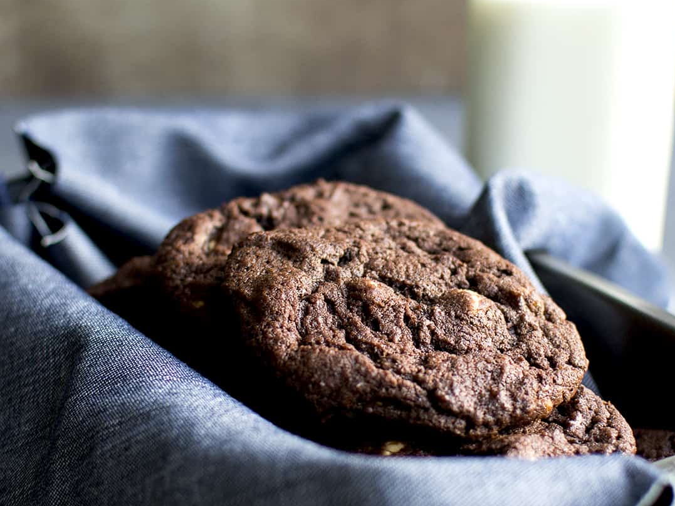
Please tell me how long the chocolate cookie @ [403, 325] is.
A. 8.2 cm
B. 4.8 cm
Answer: A
